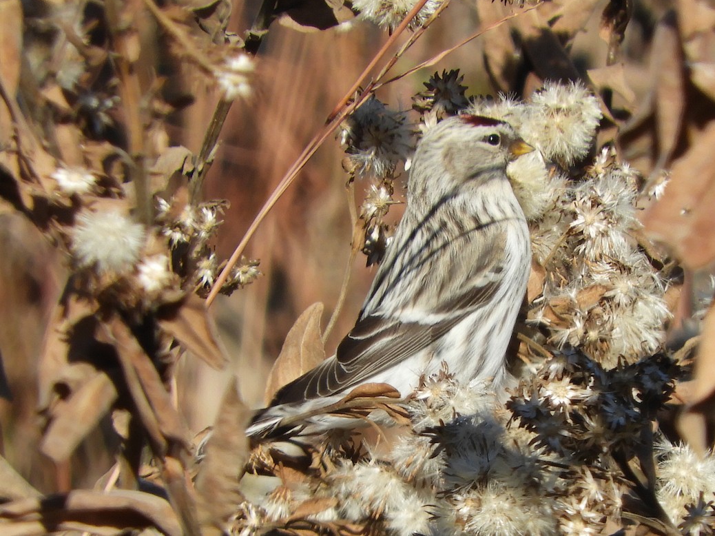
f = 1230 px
I want to know how far the small streaked bird @ (433, 279) is from the camera. [metres] Leave out the unit. 0.318
